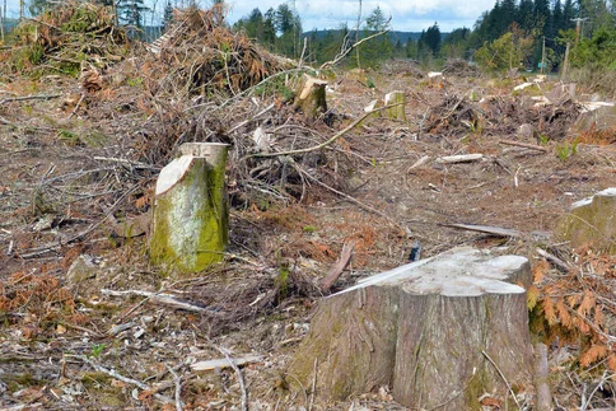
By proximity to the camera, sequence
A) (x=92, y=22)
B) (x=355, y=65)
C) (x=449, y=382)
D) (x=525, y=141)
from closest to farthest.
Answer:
(x=449, y=382) → (x=525, y=141) → (x=92, y=22) → (x=355, y=65)

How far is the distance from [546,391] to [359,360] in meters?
0.82

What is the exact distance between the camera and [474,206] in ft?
21.0

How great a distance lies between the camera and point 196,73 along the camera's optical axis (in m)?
9.62

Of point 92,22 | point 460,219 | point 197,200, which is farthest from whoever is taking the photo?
point 92,22

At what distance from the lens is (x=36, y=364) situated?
299 cm

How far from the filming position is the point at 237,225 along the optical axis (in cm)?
511

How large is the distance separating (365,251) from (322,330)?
210 centimetres

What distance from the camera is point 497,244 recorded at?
4.95m

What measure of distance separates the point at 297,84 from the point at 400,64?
12674 millimetres

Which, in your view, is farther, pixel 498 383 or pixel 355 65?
pixel 355 65

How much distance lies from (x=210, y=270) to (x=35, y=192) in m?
2.43

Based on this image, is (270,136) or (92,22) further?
(92,22)

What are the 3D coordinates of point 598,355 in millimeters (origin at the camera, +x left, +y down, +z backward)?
(-1385, 715, -2616)

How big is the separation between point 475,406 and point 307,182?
4208mm

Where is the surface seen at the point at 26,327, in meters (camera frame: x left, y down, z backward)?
(1.66, 0.72, -3.37)

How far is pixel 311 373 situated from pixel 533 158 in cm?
672

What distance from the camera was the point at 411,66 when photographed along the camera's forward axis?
21.0 meters

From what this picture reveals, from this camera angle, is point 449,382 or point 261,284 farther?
point 261,284

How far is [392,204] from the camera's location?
21.1 feet

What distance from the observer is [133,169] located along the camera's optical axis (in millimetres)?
5772

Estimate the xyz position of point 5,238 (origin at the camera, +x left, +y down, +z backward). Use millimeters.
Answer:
(2592, 285, -4923)

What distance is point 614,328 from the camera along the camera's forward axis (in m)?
3.06
